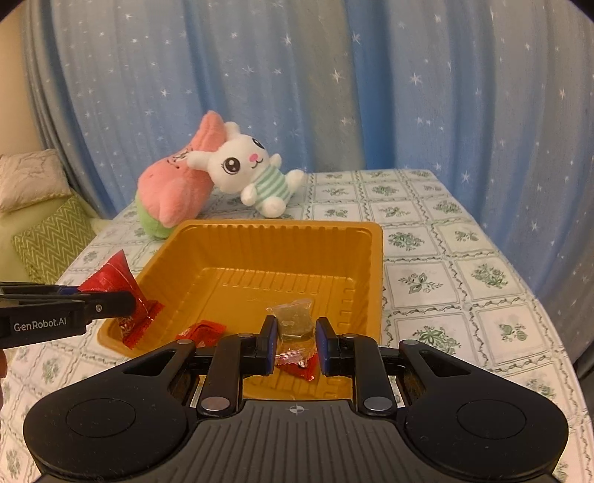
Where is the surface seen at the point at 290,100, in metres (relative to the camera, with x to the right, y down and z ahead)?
(-0.013, -0.404, 0.637)

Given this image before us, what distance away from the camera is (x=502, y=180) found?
0.553m

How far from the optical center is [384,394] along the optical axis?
6.0 centimetres

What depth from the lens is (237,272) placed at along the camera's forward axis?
371mm

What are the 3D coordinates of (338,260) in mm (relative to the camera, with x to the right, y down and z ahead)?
(51, 4, 326)

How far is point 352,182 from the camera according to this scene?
1.846 ft

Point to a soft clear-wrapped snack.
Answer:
(295, 320)

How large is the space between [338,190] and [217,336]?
0.375 m

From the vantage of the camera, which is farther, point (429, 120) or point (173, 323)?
point (429, 120)

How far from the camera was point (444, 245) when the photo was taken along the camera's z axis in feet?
1.181

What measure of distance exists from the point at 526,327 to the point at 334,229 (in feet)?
0.861

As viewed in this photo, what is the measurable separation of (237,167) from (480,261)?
0.391 meters

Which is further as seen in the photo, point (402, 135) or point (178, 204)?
point (402, 135)

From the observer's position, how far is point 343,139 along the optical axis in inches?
22.63

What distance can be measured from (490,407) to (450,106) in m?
0.665

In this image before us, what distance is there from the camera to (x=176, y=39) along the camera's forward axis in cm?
57.8

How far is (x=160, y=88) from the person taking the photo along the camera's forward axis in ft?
2.224

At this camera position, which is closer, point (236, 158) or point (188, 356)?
point (188, 356)
